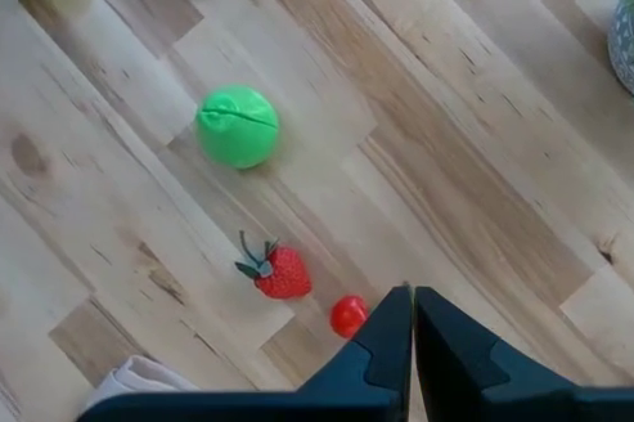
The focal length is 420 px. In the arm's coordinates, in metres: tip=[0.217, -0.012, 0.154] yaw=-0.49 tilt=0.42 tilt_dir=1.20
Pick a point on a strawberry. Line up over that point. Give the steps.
Strawberry: at (278, 272)
Going straight down, the gripper lands at: (403, 274)
Gap right in the picture: about -0.077 m
Gap up in the picture: about 0.002 m
Picture right, in the arm's axes = (cos(yaw), sin(yaw)) = (cos(-0.49), sin(-0.49)) = (0.882, -0.471)
Picture up, in the arm's axes = (-sin(yaw), cos(yaw)) = (0.471, 0.882)
Move = gap right * picture right + gap up * picture up = -0.077 * (0.882, -0.471) + 0.002 * (0.471, 0.882) = (-0.067, 0.038) m
Target = tip + move = (0.217, -0.012) + (-0.067, 0.038) = (0.150, 0.026) m
Length of the move = sqrt((-0.067)^2 + 0.038^2) = 0.077 m
Lined up before moving (within 0.02 m)? 0.077 >= 0.02, so no
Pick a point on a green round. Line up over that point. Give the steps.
Green round: at (237, 121)
Going straight down, the gripper lands at: (403, 274)
Gap right in the picture: about -0.093 m
Gap up in the picture: about 0.085 m
Picture right, in the arm's axes = (cos(yaw), sin(yaw)) = (cos(-0.49), sin(-0.49)) = (0.882, -0.471)
Picture up, in the arm's axes = (-sin(yaw), cos(yaw)) = (0.471, 0.882)
Move = gap right * picture right + gap up * picture up = -0.093 * (0.882, -0.471) + 0.085 * (0.471, 0.882) = (-0.042, 0.119) m
Target = tip + move = (0.217, -0.012) + (-0.042, 0.119) = (0.175, 0.107) m
Length of the move = sqrt((-0.042)^2 + 0.119^2) = 0.126 m
Lined up before moving (within 0.02 m)? 0.126 >= 0.02, so no
